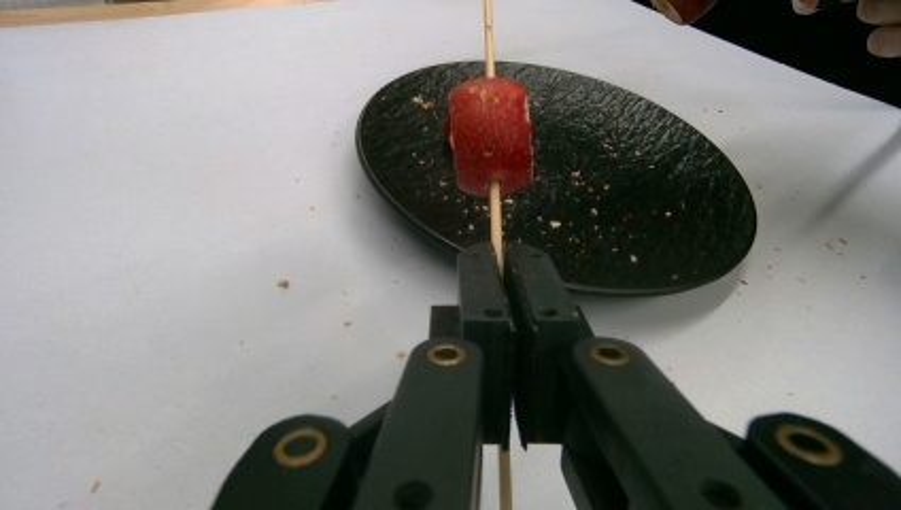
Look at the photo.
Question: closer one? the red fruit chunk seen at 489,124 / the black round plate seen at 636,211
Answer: The red fruit chunk

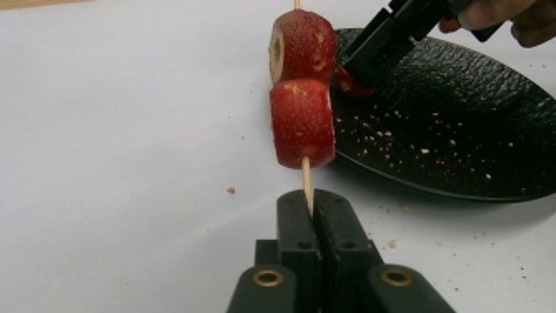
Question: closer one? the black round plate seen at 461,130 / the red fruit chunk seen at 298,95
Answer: The red fruit chunk

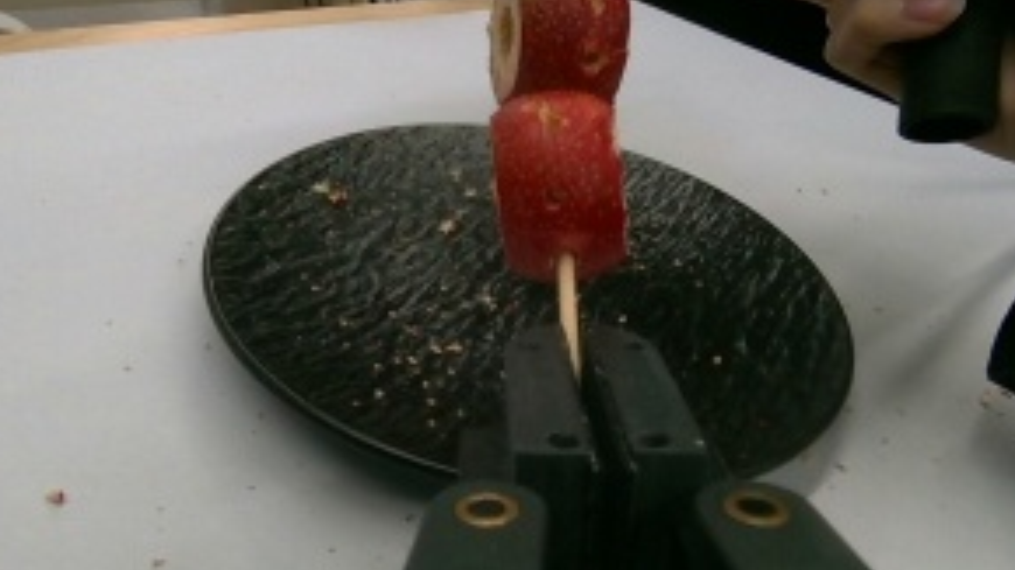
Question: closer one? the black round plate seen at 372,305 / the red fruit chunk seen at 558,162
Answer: The red fruit chunk

